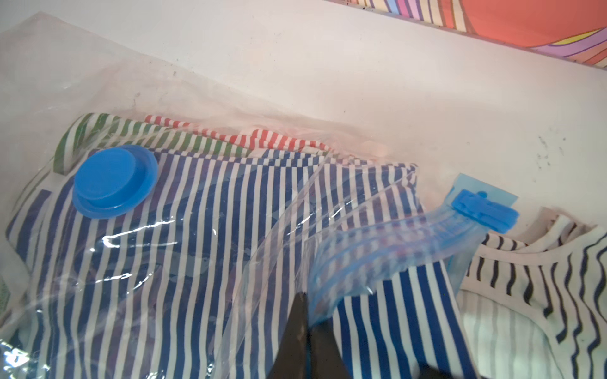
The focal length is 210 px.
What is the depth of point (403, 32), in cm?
30.6
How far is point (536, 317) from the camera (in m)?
0.206
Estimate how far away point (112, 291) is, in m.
0.144
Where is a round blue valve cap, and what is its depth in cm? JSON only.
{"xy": [117, 177], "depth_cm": 13.9}
